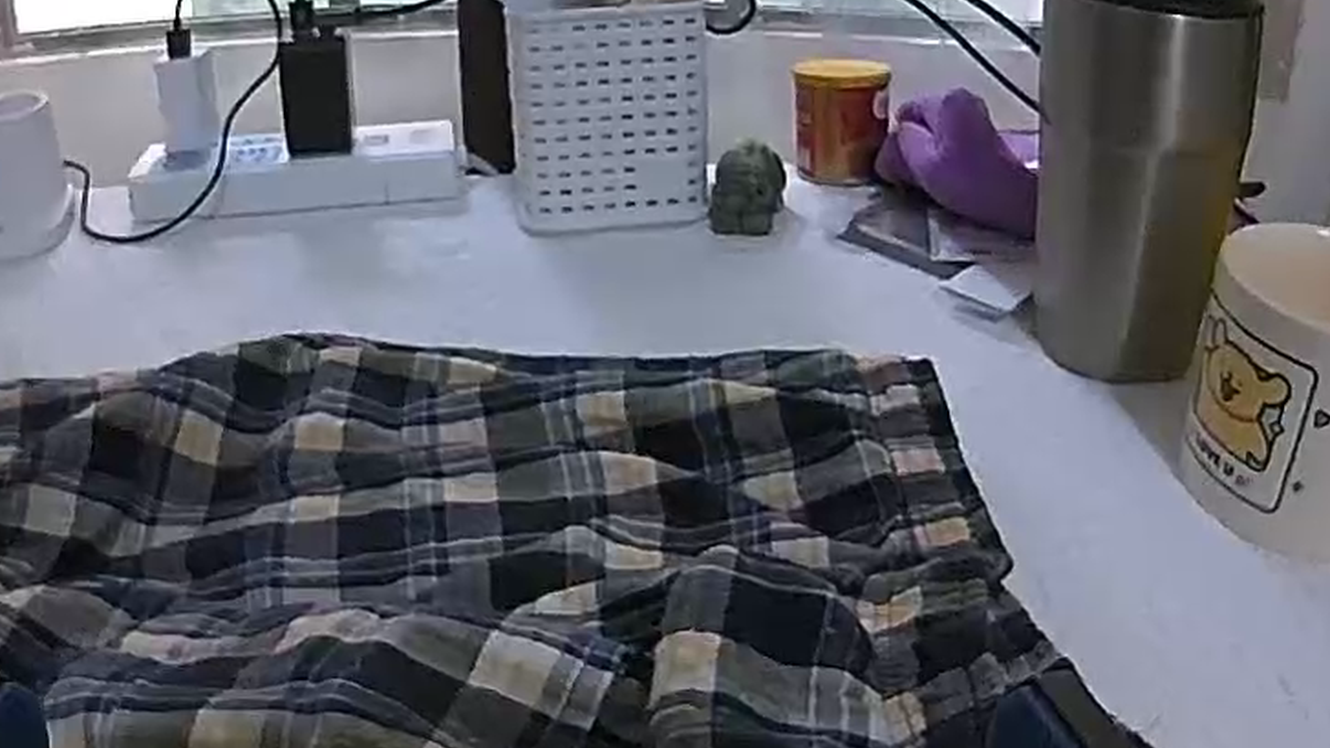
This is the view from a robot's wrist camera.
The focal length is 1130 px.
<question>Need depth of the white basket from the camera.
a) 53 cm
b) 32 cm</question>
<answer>a</answer>
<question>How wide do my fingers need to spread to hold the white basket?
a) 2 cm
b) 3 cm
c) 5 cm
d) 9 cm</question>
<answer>d</answer>
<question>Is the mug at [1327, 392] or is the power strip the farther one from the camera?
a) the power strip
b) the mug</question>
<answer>a</answer>
